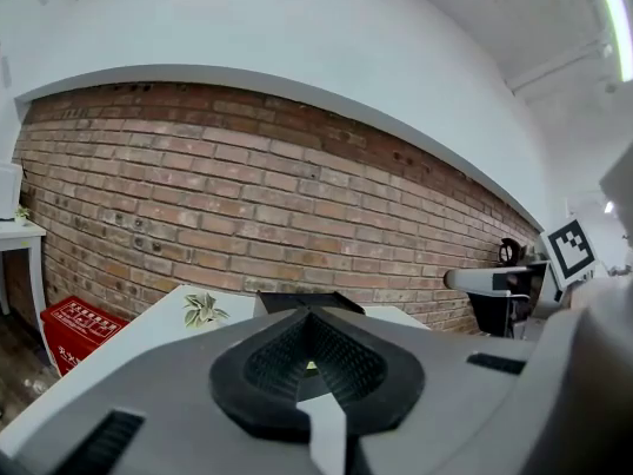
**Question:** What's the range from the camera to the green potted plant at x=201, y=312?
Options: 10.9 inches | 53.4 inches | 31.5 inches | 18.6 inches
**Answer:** 10.9 inches

